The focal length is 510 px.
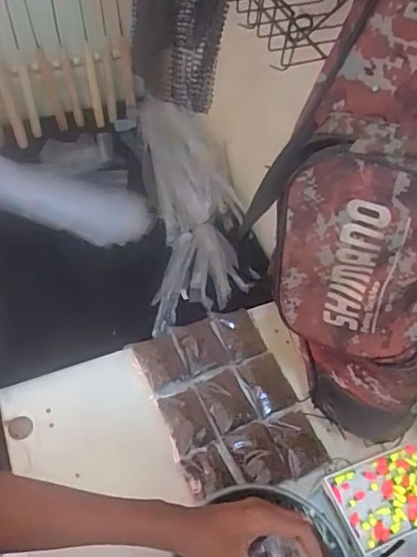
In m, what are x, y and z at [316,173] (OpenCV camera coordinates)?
(0.083, -0.081, 0.400)

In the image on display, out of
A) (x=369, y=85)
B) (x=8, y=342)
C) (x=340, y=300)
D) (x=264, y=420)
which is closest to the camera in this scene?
(x=369, y=85)

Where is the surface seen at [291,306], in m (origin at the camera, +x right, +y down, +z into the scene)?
(0.080, 0.028, 0.501)

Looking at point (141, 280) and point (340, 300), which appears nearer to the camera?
point (340, 300)

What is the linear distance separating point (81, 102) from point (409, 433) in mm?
893

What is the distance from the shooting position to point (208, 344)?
0.793 meters

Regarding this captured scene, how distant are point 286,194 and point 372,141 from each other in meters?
0.079

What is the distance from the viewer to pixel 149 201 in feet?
3.188

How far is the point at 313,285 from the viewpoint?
46.8 centimetres

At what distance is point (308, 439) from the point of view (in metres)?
0.710

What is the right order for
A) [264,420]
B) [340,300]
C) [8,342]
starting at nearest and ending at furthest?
[340,300] < [264,420] < [8,342]

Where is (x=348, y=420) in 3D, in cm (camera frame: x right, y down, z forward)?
(16.7, 17.1, 62.1)

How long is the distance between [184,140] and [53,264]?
33.8cm

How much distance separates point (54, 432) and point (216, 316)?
0.299 meters

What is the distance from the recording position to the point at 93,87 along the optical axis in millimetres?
1053

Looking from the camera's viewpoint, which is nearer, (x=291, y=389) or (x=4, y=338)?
(x=291, y=389)

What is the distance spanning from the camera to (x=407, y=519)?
23.48 inches

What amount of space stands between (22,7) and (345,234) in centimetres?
81.9

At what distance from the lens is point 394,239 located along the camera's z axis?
393 millimetres

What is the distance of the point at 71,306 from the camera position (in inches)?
39.25

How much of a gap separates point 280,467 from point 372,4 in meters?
0.563

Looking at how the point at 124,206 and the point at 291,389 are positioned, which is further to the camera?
the point at 124,206

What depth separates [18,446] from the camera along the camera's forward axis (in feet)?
2.312
